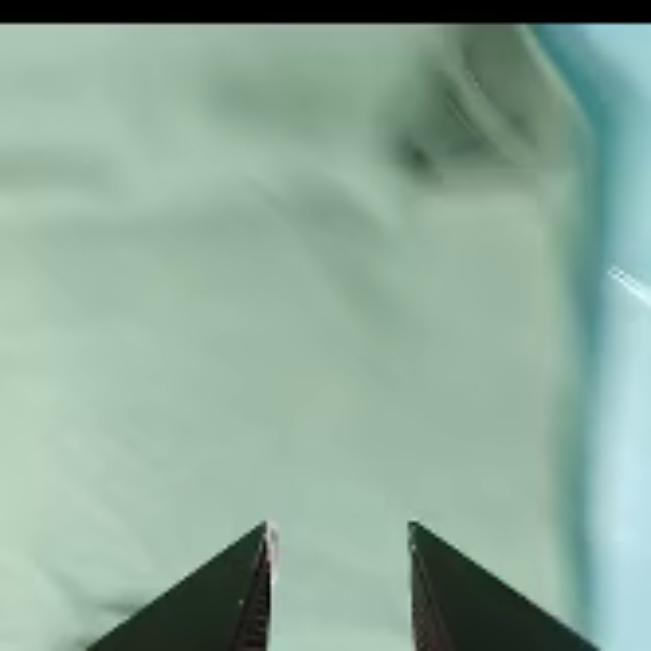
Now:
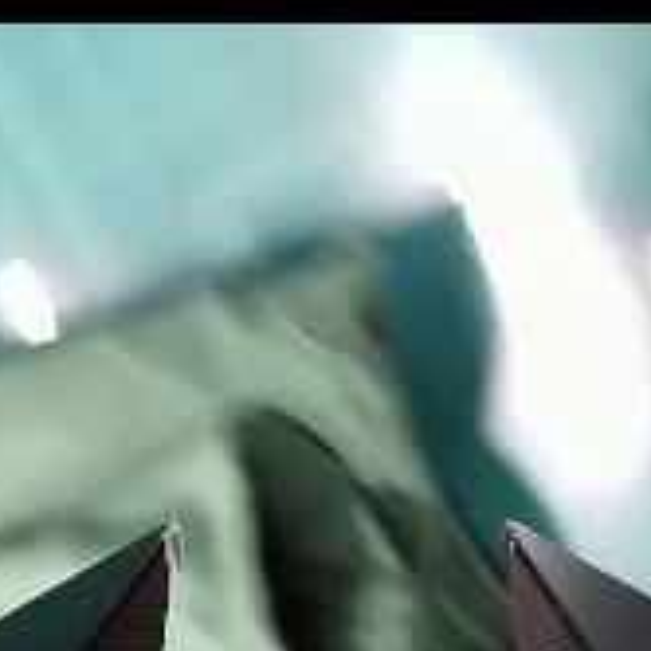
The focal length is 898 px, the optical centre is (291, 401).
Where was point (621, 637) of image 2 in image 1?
on the gripper
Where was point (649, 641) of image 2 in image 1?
on the gripper
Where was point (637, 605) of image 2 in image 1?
on the gripper
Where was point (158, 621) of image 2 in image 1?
on the gripper
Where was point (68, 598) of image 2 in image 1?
on the gripper
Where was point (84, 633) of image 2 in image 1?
on the gripper
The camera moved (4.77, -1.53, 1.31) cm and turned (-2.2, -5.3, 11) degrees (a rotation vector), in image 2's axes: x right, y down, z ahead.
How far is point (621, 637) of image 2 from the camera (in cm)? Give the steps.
Same point in image 1: it moves with the camera, so can't triangulate
Estimated depth: about 13.7 cm
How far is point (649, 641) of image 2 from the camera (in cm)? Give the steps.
Same point in image 1: it moves with the camera, so can't triangulate
Estimated depth: about 13.5 cm
